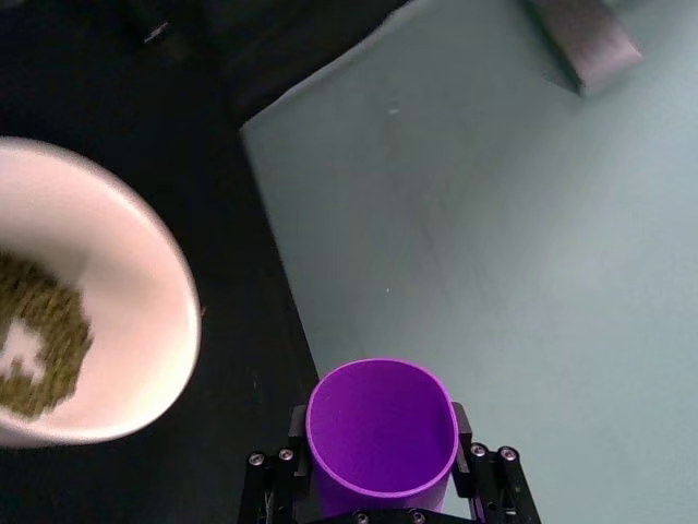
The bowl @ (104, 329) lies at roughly 245 mm from the camera.
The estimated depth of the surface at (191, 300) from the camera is 244 mm.
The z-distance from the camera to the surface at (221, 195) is 478 mm.
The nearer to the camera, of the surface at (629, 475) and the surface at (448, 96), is the surface at (629, 475).
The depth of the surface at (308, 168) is 905 mm.
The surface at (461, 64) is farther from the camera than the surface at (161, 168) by 407 mm.
